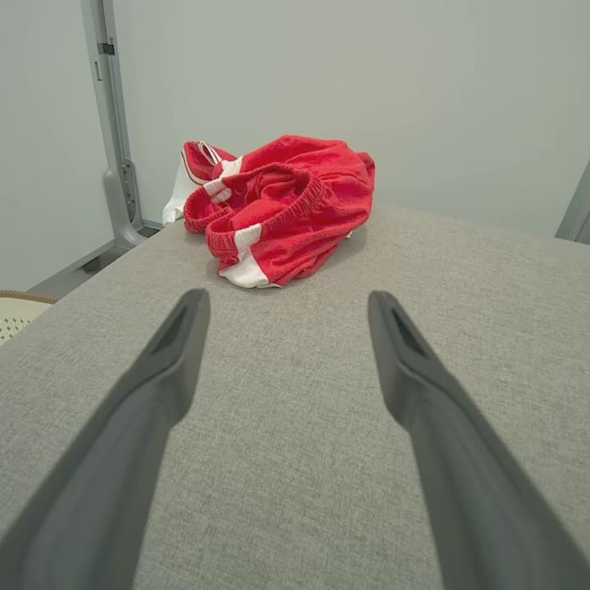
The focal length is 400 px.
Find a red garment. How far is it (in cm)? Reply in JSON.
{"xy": [278, 206], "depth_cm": 34.2}
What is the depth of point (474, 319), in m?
0.305
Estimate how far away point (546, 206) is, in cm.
71.6
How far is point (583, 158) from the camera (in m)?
0.660
